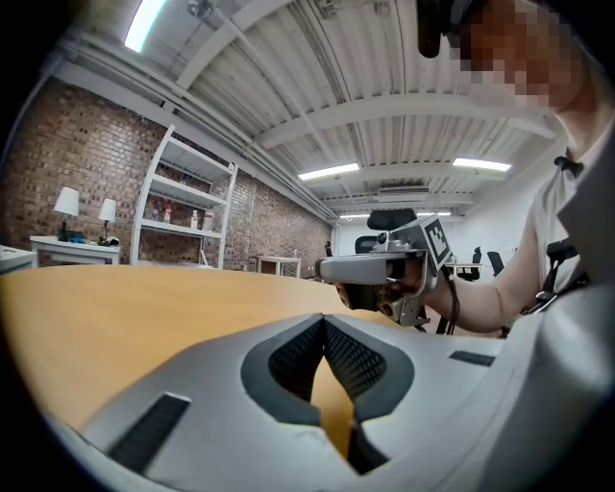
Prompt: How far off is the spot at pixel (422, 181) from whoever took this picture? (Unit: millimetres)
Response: about 3142 millimetres

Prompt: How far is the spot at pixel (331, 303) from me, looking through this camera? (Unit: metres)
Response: about 0.360 metres

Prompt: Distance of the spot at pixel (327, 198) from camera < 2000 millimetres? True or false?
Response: false

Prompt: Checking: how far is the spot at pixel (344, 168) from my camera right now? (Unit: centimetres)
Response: about 233.0 centimetres

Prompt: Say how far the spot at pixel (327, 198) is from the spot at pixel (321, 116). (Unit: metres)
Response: about 3.193 metres

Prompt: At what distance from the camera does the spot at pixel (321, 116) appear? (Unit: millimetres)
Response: about 1658 millimetres

